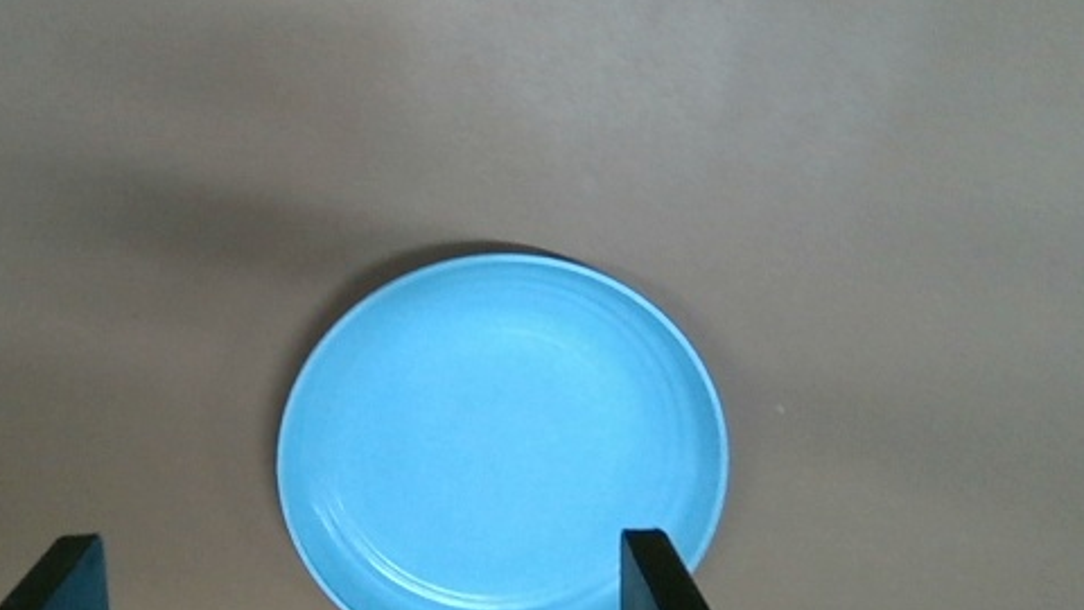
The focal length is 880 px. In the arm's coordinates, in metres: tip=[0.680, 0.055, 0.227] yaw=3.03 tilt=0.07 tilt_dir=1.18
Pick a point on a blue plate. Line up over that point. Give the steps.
Blue plate: pixel (500, 412)
Going straight down, the gripper lands at: (401, 275)
Gap right in the image ≈ 0.043 m
Gap up in the image ≈ -0.070 m
Image right, in the arm's axes = (cos(yaw), sin(yaw)) = (cos(3.03), sin(3.03)) = (-0.994, 0.111)
Image up, in the arm's axes = (-sin(yaw), cos(yaw)) = (-0.111, -0.994)
Move = gap right × image right + gap up × image up = 0.043 × (-0.994, 0.111) + (-0.070) × (-0.111, -0.994) = (-0.035, 0.074) m
New position = tip + move = (0.680, 0.055) + (-0.035, 0.074) = (0.645, 0.129) m
Distance to move = √((-0.035)² + 0.074²) = 0.082 m
Lined up before moving (within 0.02 m)? 0.082 ≥ 0.02, so no
